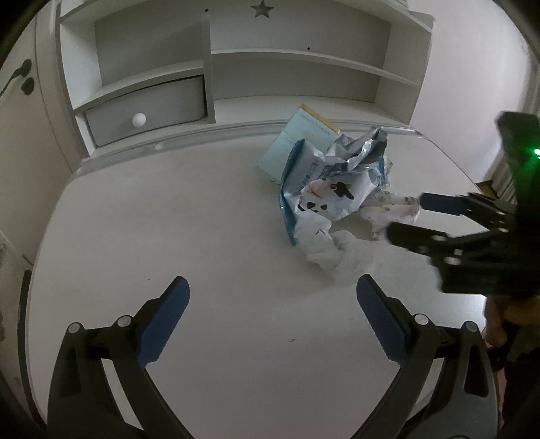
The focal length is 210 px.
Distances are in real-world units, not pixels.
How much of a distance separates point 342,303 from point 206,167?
8.14 inches

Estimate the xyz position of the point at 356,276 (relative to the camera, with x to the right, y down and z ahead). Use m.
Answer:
(0.063, 0.042, 0.139)

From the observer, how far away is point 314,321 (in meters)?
0.132

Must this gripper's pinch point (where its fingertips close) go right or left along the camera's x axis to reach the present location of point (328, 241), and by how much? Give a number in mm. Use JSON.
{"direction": "right", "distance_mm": 42}

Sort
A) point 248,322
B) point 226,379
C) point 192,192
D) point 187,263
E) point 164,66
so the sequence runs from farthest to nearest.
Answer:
point 164,66 > point 192,192 > point 187,263 > point 248,322 > point 226,379

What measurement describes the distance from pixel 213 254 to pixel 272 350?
8.8cm

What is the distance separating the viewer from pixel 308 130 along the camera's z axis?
8.29 inches

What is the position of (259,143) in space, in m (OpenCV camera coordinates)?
(-0.015, -0.108, 0.281)

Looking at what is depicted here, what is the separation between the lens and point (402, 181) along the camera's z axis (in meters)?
0.249

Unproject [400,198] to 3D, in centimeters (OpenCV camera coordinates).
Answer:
(14.0, -2.2, 19.1)

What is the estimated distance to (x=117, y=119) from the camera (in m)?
0.257

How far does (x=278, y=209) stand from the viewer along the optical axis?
20.0 cm

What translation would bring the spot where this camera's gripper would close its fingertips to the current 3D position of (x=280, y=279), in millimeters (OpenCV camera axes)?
(8, 11, 23)

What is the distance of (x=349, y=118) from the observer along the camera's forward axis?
38.3cm

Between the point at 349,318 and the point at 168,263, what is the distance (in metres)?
0.149

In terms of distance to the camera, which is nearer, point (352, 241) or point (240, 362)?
point (240, 362)

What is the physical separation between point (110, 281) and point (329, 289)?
186 millimetres

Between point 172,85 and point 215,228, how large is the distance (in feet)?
0.839

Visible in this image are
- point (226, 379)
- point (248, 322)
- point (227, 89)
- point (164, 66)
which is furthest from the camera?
point (227, 89)

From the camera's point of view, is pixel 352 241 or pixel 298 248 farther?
pixel 298 248

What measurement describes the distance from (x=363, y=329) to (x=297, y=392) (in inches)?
2.61

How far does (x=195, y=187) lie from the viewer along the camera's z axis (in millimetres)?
214

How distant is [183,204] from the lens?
0.648 feet

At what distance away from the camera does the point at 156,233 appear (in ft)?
0.565

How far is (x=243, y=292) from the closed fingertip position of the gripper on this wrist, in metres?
0.030

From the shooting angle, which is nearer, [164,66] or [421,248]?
[421,248]

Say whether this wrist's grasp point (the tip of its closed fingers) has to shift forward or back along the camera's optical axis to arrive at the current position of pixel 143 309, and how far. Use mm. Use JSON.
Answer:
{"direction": "back", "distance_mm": 59}
